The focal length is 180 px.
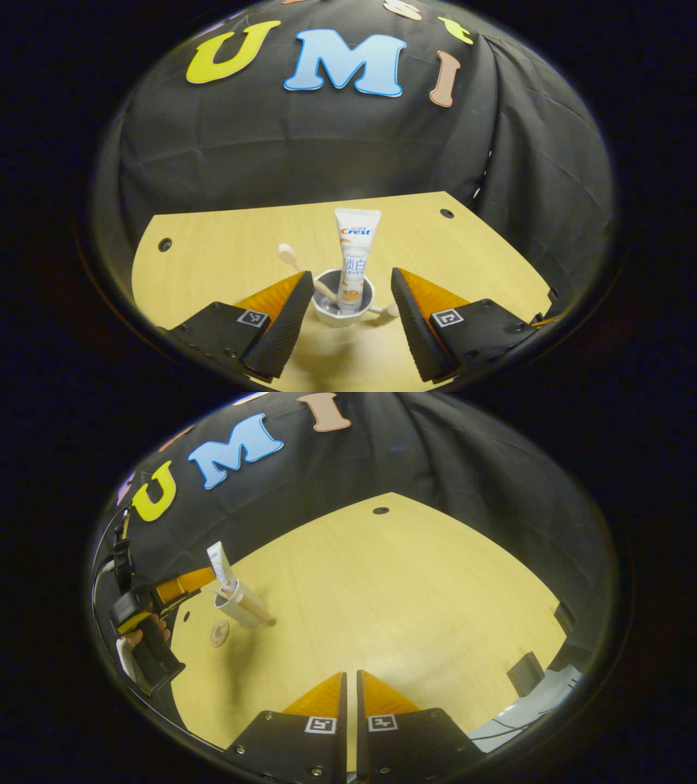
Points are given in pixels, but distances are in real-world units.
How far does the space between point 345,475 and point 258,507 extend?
37.0 centimetres

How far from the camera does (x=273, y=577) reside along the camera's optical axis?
17.44 inches

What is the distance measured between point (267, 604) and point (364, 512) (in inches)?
17.33

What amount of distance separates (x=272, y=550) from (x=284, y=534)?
106mm

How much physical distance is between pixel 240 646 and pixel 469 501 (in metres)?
0.873

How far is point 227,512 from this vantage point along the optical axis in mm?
495

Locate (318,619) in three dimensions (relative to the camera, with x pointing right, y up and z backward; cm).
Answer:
(-5.7, -5.8, -31.4)

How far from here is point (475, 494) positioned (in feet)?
1.332

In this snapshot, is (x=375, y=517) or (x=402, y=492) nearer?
(x=375, y=517)

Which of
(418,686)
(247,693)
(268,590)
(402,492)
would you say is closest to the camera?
(418,686)

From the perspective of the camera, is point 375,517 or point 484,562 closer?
point 484,562

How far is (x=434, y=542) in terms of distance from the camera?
35.5cm

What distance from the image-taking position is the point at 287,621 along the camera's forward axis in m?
0.333

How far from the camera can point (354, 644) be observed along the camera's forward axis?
26.6 centimetres

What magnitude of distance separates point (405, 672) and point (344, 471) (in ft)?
2.467

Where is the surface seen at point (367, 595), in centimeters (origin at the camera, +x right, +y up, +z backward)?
(3.1, -0.7, -31.8)

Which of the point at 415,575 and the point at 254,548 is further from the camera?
the point at 254,548

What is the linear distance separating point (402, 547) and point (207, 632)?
608 mm

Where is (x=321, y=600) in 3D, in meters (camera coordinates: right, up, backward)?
(-0.057, -0.018, -0.342)

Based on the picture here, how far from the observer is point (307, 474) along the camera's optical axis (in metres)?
0.502

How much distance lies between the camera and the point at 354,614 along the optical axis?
0.986 feet

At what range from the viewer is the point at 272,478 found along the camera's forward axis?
0.464 meters

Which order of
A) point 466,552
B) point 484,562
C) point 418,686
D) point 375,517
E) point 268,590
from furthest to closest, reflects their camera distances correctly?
point 375,517 > point 268,590 > point 466,552 > point 484,562 > point 418,686
